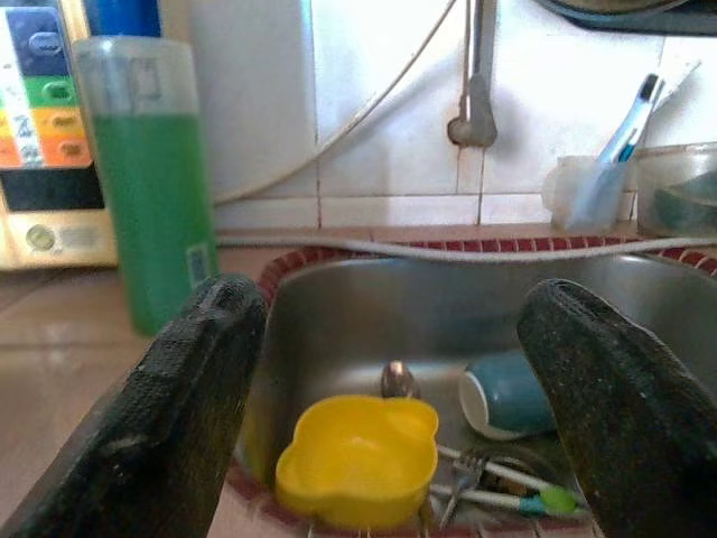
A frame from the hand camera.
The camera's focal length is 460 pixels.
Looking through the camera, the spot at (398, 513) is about 0.29 m away.
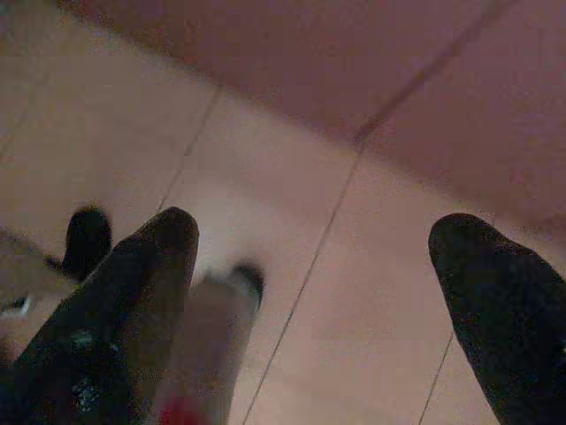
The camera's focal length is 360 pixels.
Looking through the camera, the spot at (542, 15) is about 0.26 m away.
